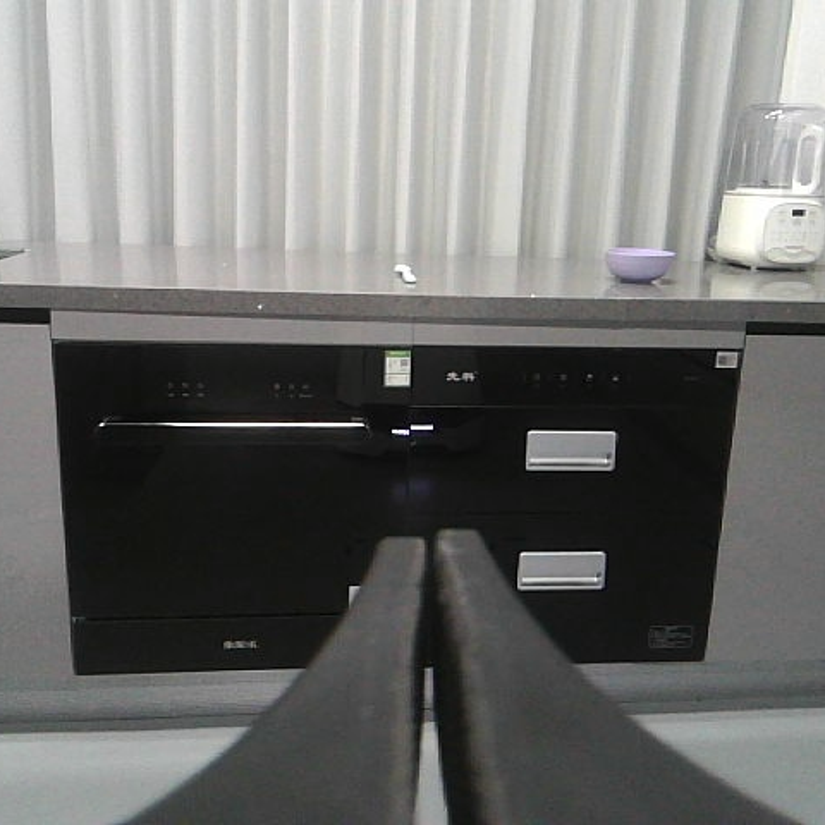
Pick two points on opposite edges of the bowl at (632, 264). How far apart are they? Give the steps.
Physical size ≈ 11.2 cm
Endpoints: (607, 264), (669, 264)
Size in the image = 669 − 607 = 62 px
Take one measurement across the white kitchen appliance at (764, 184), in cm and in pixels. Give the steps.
Physical size ≈ 21.7 cm
Endpoints: (724, 182), (824, 189)
Size in the image = √((824 − 724)² + (189 − 182)²) = 100 px
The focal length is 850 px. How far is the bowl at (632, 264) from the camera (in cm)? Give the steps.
Depth = focal length × physical size / size in the image = 850 × 11.2 / 62 = 153.5 cm
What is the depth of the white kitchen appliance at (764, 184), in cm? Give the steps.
Depth = focal length × physical size / size in the image = 850 × 21.7 / 100 = 184.4 cm
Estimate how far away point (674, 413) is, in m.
1.51
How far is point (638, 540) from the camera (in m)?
1.57
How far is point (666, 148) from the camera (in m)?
1.99
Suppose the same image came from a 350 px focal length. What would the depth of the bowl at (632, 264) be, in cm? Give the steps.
Depth = focal length × physical size / size in the image = 350 × 11.2 / 62 = 63.2 cm
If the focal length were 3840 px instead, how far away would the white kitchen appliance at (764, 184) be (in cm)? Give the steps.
Depth = focal length × physical size / size in the image = 3840 × 21.7 / 100 = 833.3 cm
